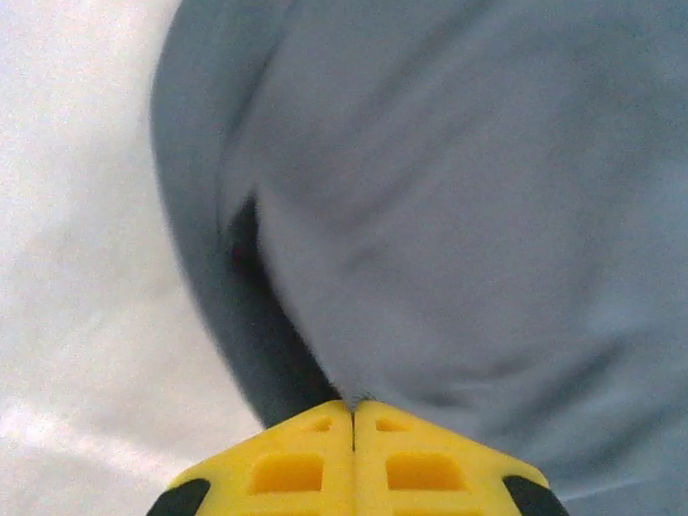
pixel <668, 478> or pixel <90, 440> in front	Pixel <90, 440>.
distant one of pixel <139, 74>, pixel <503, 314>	Pixel <503, 314>.
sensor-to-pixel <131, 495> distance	20.0 cm.
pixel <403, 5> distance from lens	20.2 cm.
